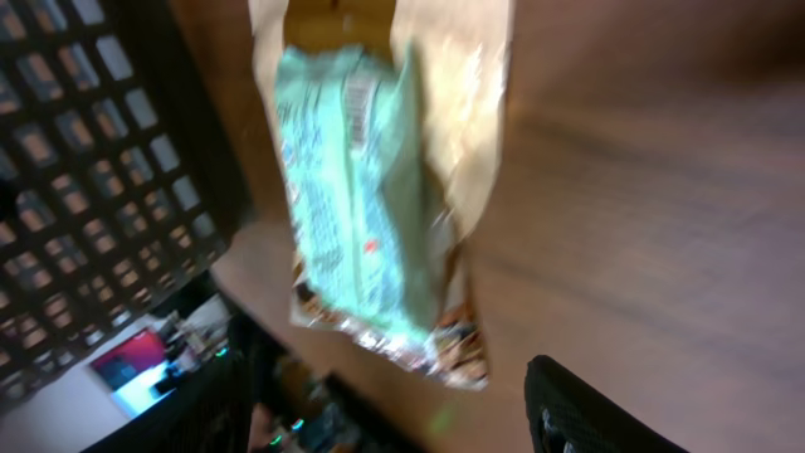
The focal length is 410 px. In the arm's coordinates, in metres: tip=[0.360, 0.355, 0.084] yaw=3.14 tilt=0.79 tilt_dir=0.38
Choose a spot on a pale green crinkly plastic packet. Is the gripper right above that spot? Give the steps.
Pale green crinkly plastic packet: at (347, 101)
Going straight down, the gripper lands at: (571, 205)
Offset right in the image ≈ -0.078 m
Offset up in the image ≈ 0.027 m
Image right, in the arm's axes = (cos(yaw), sin(yaw)) = (cos(3.14), sin(3.14)) = (-1.000, 0.002)
Image up, in the arm's axes = (-sin(yaw), cos(yaw)) = (-0.002, -1.000)
Move = offset right · image right + offset up · image up = -0.078 · (-1.000, 0.002) + 0.027 · (-0.002, -1.000) = (0.078, -0.027) m
Target = tip + move = (0.360, 0.355) + (0.078, -0.027) = (0.438, 0.328) m
Distance to move = √(0.078² + (-0.027)²) = 0.083 m
Lined up (within 0.02 m)? 0.083 ≥ 0.02, so no
